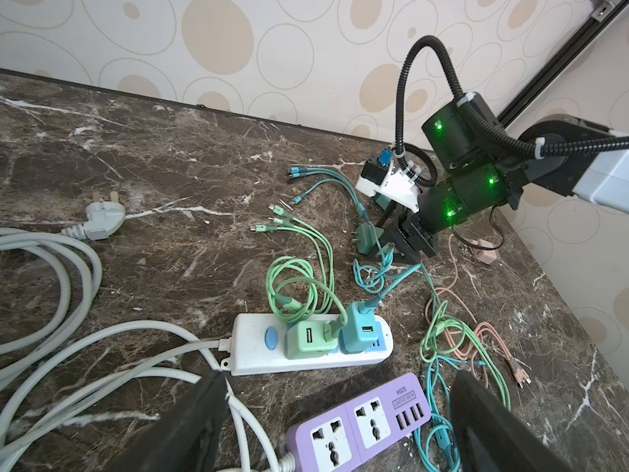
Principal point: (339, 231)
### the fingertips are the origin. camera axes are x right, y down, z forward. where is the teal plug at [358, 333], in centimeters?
[2.2, 4.4, 17.6]

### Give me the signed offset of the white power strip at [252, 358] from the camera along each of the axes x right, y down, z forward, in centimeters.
[-8.2, 11.3, 25.7]

